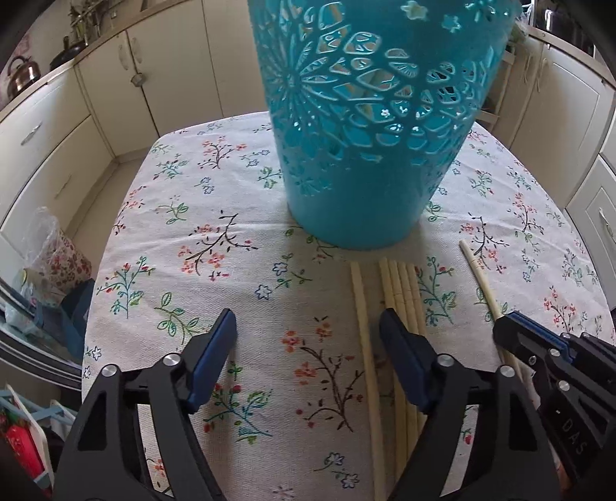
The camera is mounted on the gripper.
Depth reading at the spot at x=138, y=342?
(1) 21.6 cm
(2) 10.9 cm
(2) 10.9 cm
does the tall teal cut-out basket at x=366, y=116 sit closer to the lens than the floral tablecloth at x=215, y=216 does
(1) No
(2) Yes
(2) Yes
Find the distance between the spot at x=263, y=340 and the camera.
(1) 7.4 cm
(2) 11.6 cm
(2) 11.6 cm
